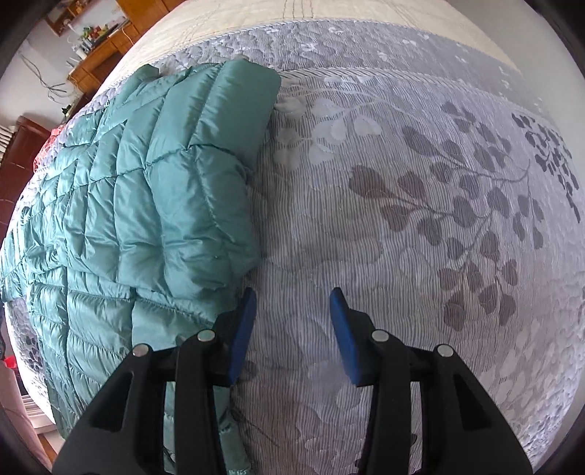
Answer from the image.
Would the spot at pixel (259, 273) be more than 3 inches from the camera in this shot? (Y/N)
Y.
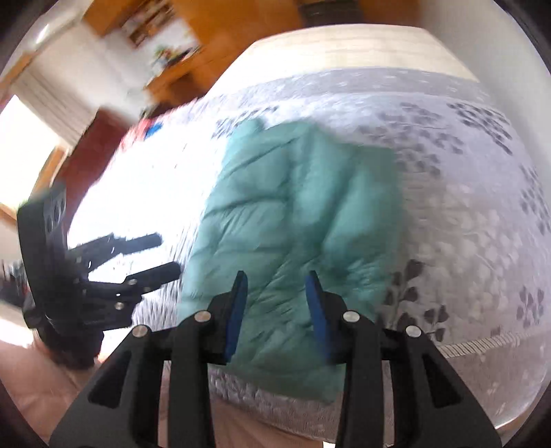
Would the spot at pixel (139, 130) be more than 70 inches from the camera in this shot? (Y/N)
N.
